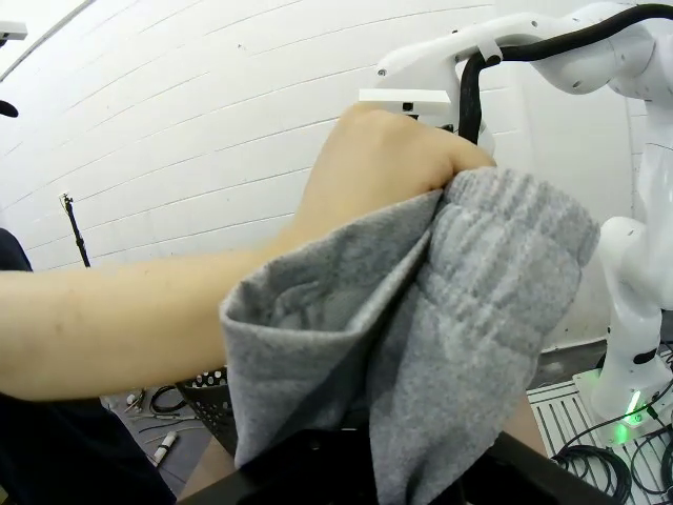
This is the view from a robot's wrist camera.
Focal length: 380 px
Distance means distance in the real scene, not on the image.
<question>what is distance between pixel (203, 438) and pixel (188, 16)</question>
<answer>~2.21 meters</answer>
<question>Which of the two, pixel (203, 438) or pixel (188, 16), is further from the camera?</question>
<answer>pixel (203, 438)</answer>
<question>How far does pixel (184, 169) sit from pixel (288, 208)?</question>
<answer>~0.57 meters</answer>
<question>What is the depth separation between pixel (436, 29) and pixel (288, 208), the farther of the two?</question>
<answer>~0.34 meters</answer>
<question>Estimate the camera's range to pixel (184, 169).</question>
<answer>~1.75 meters</answer>
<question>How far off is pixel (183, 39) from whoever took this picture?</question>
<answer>~1.52 meters</answer>
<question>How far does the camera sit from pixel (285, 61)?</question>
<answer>~1.53 meters</answer>
